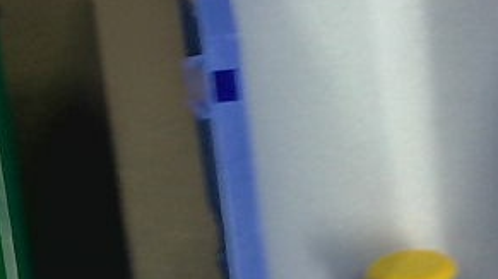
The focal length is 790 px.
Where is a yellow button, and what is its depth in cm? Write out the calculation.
Position in the image: (409, 276)
Edges: (367, 276), (454, 276)
Size in pixels = 454 - 367 = 87 px
Actual size ≈ 3.7 cm
Distance = focal length × actual size / size in pixels = 790 × 3.7 / 87 = 33.6 cm
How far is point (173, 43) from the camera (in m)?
0.39
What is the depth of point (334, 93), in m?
0.36
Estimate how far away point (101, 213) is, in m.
0.39
